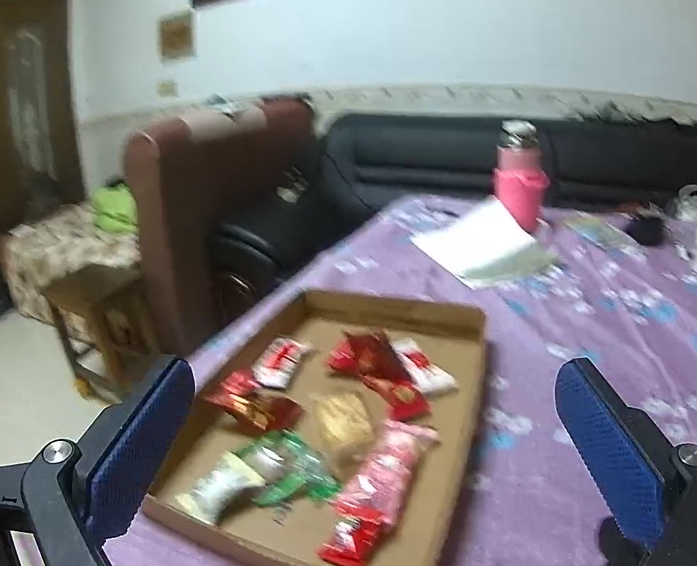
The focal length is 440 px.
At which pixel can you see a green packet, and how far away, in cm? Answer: (288, 469), 28.0 cm
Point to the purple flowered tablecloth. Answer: (628, 348)
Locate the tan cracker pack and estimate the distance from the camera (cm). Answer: (341, 419), 31.9 cm
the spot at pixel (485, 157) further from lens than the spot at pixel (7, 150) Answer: No
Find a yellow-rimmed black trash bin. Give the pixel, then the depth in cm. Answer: No yellow-rimmed black trash bin in this image
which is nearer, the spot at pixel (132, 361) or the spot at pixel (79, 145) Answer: spot at pixel (132, 361)
